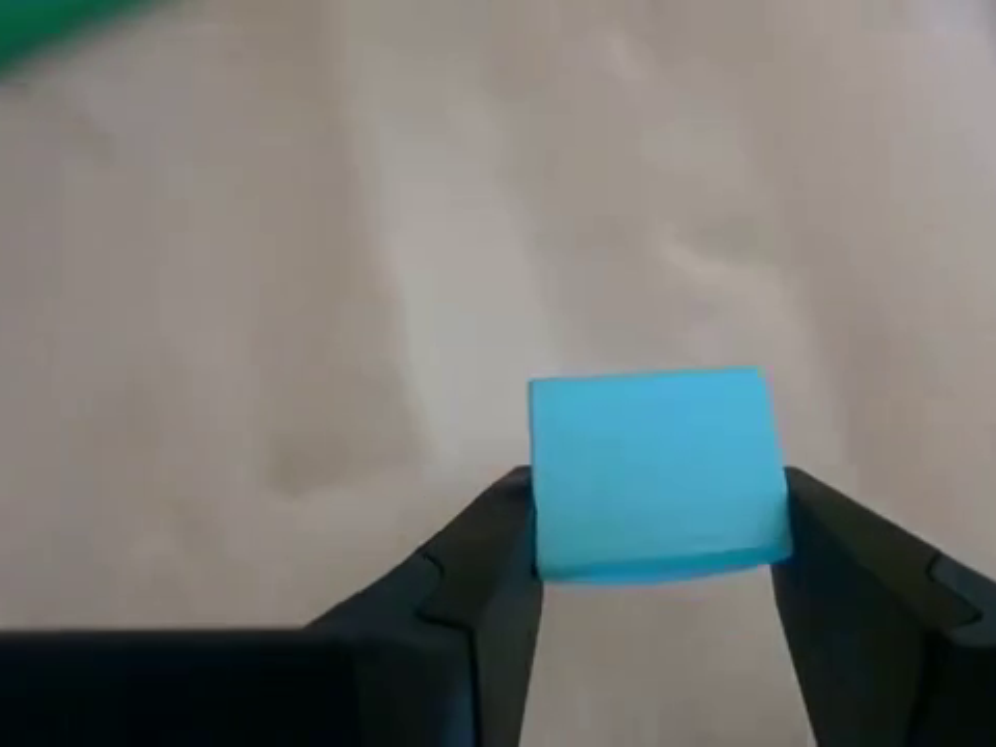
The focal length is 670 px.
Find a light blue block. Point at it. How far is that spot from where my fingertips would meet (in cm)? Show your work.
Where the fingertips would meet: at (662, 492), depth ~ 10.9 cm
Light blue block: at (658, 467), depth ~ 9.2 cm
Forward = object depth - fingertip depth = 9.2 - 10.9 = -1.7 cm
Right of the fingertips ~ -0.2 cm
Down from the fingertips ~ -0.6 cm
Straight-line distance = sqrt(forward**2 + right**2 + down**2) = sqrt((-1.7)**2 + (-0.2)**2 + (-0.6)**2) = 1.8 cm
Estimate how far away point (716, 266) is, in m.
0.245
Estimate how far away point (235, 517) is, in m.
0.200
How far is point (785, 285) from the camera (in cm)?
24.8
